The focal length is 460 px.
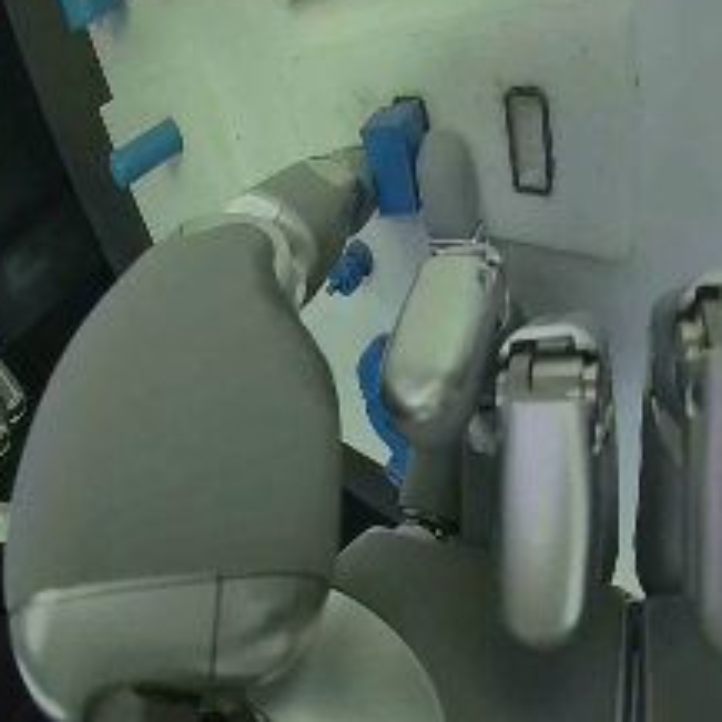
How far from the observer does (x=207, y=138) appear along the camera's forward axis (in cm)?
20.1

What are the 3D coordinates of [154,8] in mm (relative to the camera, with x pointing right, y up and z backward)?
(-105, 135, -183)

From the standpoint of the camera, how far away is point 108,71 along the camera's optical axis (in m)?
0.26

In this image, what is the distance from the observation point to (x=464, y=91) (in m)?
0.11

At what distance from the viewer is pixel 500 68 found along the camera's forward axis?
0.314 ft

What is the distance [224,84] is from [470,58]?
12.6 cm

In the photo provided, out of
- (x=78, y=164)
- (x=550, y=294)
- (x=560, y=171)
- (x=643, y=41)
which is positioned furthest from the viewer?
(x=78, y=164)

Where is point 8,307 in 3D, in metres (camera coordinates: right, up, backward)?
(-0.877, 0.073, -0.934)

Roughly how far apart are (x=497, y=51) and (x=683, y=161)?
5.0cm

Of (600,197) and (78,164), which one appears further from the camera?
(78,164)

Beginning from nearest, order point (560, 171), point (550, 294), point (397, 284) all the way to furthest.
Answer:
point (560, 171)
point (550, 294)
point (397, 284)

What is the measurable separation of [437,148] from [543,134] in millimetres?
29

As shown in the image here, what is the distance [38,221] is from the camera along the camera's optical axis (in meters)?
0.92

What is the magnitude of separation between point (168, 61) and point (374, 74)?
142 mm

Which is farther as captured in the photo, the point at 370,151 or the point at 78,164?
the point at 78,164

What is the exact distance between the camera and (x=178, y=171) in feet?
0.76

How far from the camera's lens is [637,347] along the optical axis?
0.12 meters

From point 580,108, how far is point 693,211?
36 mm

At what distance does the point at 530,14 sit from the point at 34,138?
115.0 centimetres

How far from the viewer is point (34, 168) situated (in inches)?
34.24

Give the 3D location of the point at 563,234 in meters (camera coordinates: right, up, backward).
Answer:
(0.054, 0.026, -0.112)

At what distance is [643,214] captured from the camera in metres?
0.10

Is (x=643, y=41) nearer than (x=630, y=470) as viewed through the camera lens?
Yes
